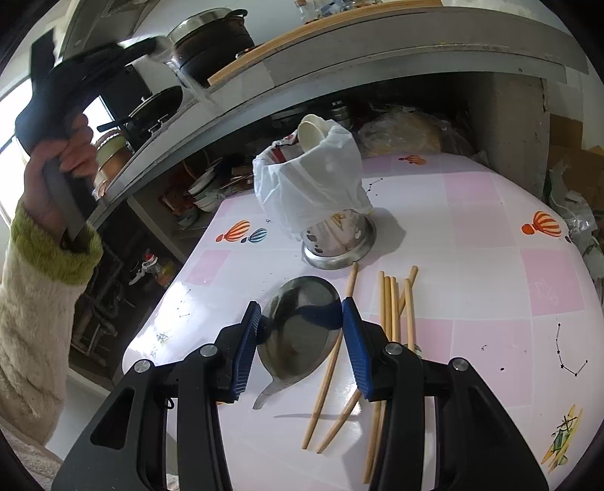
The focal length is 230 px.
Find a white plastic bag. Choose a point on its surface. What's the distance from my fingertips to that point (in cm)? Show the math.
Where the fingertips would meet: pixel (301, 313), depth ≈ 12.9 cm
White plastic bag: pixel (310, 181), depth ≈ 23.1 cm
Forward = object depth − fingertip depth = 23.1 − 12.9 = 10.2 cm
Right of the fingertips ≈ 1.0 cm
Down from the fingertips ≈ -10.6 cm
Distance = √(forward² + right² + down²) = √(10.2² + 1.0² + (-10.6)²) = 14.7 cm
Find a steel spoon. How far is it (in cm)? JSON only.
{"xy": [298, 332], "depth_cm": 10.9}
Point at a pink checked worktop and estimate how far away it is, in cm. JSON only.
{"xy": [490, 241], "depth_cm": 23.0}
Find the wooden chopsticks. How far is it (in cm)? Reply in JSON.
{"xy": [392, 298], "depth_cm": 24.1}
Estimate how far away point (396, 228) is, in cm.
32.3
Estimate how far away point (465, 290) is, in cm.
21.3
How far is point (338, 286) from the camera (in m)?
0.301
